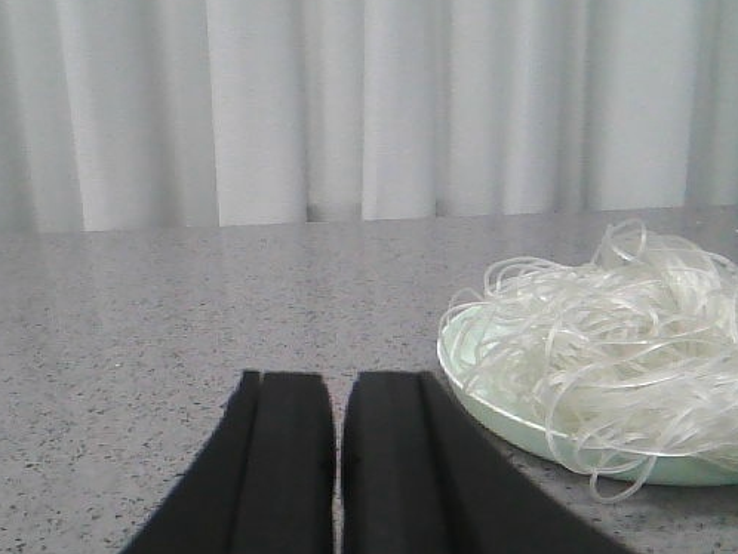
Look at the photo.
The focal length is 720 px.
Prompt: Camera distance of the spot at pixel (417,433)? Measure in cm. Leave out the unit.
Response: 10.0

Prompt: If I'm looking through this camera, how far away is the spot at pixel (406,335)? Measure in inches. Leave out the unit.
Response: 17.3

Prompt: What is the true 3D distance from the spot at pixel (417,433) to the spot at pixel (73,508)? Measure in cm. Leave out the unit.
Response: 23.1

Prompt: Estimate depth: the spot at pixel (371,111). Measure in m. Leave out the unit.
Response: 0.688

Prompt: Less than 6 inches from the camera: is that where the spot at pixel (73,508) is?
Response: no

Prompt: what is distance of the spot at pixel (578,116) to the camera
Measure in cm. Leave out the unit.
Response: 74.4

